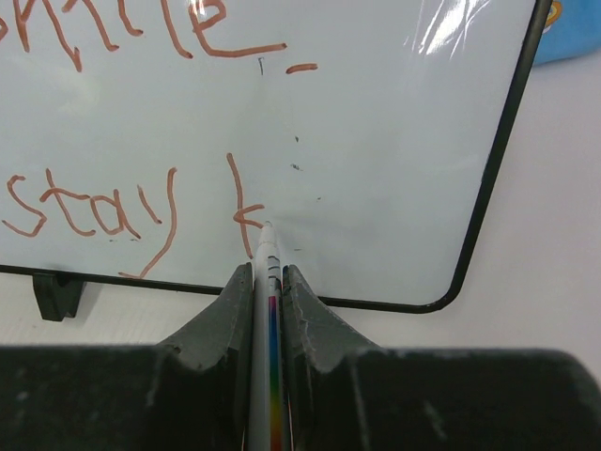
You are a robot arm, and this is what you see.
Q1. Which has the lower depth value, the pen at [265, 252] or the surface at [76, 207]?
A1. The pen at [265, 252]

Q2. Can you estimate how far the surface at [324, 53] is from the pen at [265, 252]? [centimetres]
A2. Around 8.3 centimetres

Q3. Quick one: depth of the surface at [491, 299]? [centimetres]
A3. Around 27.5 centimetres

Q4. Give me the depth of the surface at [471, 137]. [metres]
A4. Around 0.176 metres

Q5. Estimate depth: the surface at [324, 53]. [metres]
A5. Around 0.164 metres

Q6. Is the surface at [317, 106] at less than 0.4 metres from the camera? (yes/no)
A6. Yes

